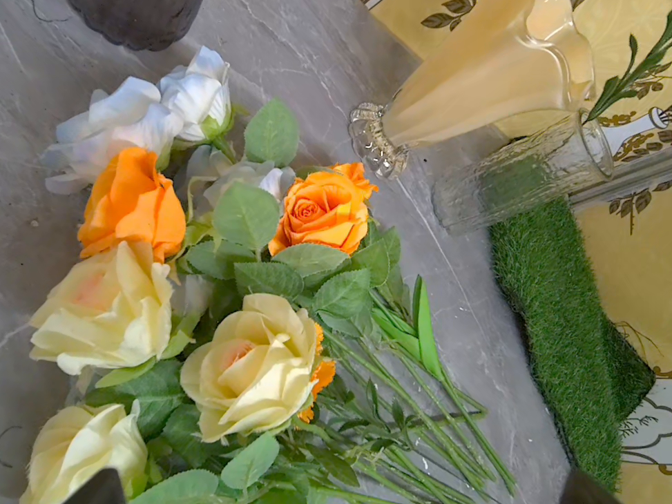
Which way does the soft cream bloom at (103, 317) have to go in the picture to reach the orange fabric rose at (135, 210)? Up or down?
up
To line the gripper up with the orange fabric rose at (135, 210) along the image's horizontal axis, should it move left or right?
left
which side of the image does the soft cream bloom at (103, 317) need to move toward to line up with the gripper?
right
